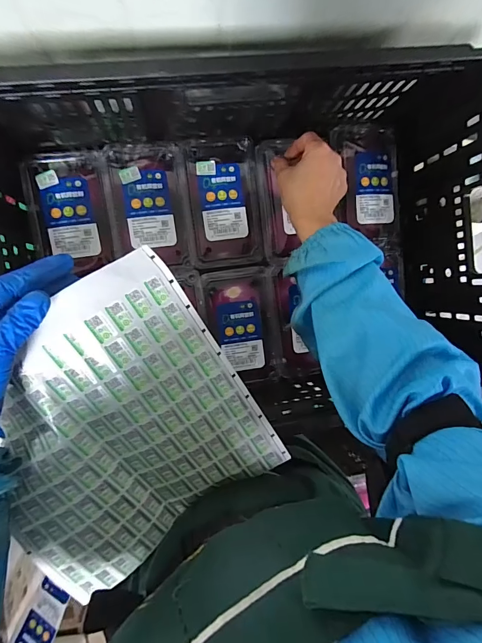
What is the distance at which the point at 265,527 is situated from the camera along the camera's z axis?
0.849 feet

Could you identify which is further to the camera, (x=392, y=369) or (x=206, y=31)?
(x=206, y=31)

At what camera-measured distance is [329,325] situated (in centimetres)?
35.5

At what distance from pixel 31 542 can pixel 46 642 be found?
382 millimetres

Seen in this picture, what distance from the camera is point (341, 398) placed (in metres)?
0.339

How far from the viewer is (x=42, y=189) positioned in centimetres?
45.8

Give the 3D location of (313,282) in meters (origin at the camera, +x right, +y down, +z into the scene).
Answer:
(0.080, -0.043, 0.400)

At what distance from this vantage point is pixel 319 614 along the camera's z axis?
0.582ft

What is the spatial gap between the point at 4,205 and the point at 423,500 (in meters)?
0.500

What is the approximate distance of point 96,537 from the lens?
365 mm

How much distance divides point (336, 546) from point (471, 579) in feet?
0.218

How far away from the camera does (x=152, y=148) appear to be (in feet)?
1.640

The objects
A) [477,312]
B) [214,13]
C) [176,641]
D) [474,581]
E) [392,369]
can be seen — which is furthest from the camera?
[477,312]

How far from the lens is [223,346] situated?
1.723ft

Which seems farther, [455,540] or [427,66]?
[427,66]

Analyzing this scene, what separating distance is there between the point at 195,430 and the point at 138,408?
0.063 m

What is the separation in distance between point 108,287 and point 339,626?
27.5 cm

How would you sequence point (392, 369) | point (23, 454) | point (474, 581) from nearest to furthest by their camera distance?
point (474, 581) < point (392, 369) < point (23, 454)

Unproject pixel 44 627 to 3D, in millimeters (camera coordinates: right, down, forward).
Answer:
(-319, 496, 588)

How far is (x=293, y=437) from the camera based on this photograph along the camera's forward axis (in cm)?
63.0

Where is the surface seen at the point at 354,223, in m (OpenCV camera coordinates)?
(0.165, -0.142, 0.525)

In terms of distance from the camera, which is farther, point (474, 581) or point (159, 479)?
point (159, 479)

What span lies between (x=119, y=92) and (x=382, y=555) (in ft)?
1.464
